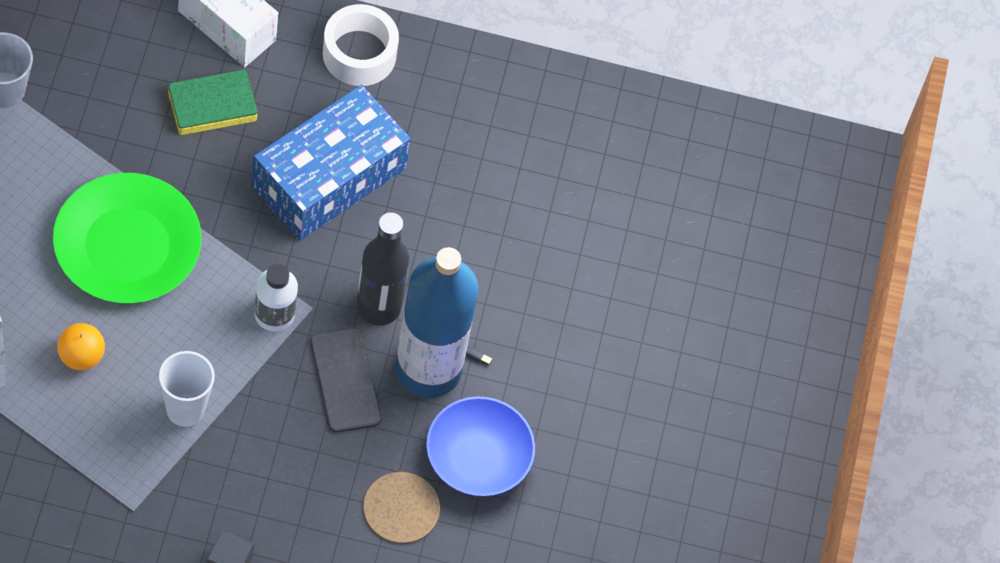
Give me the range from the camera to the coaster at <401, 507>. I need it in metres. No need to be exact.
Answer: 4.5 metres
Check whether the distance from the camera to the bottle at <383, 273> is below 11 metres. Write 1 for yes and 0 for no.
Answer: 1
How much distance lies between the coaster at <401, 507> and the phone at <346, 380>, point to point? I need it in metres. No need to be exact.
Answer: 0.2 metres
